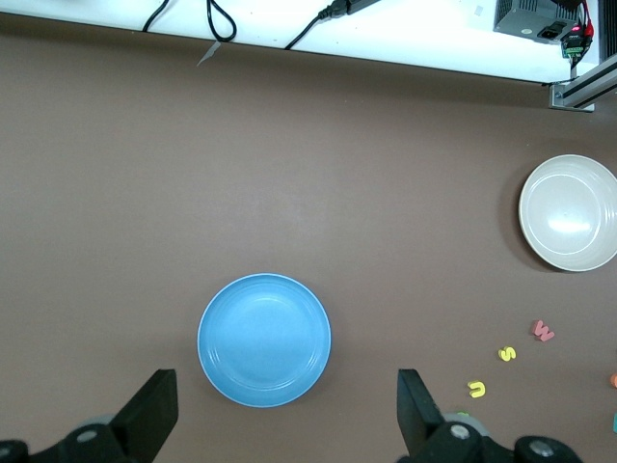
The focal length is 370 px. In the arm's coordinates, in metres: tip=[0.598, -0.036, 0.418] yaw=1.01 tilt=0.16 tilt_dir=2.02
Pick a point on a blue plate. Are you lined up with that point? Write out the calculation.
Blue plate: pixel (264, 327)
Where the gripper would land: (282, 289)
Offset right in the picture: about -0.029 m
Offset up in the picture: about -0.057 m
Picture right, in the arm's axes = (cos(yaw), sin(yaw)) = (cos(1.01), sin(1.01)) = (0.532, 0.847)
Picture up, in the arm's axes = (-sin(yaw), cos(yaw)) = (-0.847, 0.532)
Move = offset right * picture right + offset up * picture up = -0.029 * (0.532, 0.847) + (-0.057) * (-0.847, 0.532) = (0.033, -0.055) m
New position = tip + move = (0.598, -0.036) + (0.033, -0.055) = (0.631, -0.091) m
Distance to move = sqrt(0.033^2 + (-0.055)^2) = 0.064 m
Lined up (within 0.02 m)? 0.064 >= 0.02, so no
